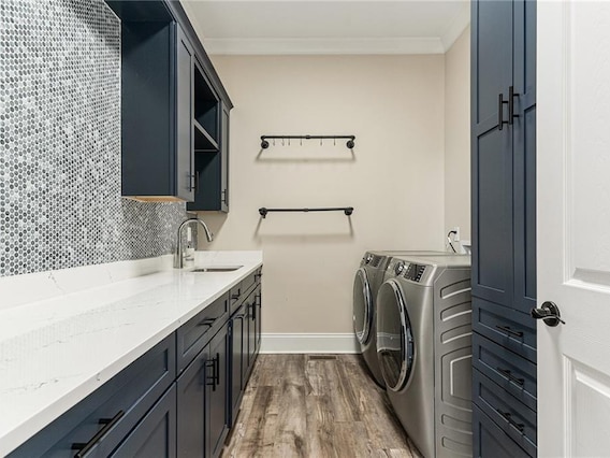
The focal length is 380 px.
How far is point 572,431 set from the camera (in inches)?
36.4

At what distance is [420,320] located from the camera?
1.73 m

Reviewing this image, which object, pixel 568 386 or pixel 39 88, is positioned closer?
pixel 568 386

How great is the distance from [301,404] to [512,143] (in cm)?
192

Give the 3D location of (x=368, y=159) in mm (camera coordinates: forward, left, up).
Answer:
(3474, -579, 627)

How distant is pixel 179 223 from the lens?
2.94 metres

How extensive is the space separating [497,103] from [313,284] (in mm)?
2399

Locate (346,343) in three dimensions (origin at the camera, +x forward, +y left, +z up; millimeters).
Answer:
(3446, -372, -1026)

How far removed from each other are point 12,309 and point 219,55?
9.60ft

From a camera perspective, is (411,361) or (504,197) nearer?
(504,197)

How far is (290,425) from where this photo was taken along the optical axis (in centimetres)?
215

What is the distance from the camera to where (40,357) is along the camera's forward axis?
0.72 meters

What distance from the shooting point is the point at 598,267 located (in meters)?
0.84

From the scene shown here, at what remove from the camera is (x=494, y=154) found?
139 centimetres

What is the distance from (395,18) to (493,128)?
84.9 inches

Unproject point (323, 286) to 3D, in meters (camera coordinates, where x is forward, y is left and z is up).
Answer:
(3.48, -0.17, -0.52)

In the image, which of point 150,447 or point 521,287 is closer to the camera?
point 150,447

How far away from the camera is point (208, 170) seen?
3130mm

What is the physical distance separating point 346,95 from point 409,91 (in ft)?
1.89

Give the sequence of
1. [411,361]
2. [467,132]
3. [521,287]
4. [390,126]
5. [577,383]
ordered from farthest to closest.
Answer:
1. [390,126]
2. [467,132]
3. [411,361]
4. [521,287]
5. [577,383]

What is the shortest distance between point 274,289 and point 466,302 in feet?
6.64

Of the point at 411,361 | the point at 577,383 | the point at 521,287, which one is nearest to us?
the point at 577,383

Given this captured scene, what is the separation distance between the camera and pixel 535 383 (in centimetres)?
115
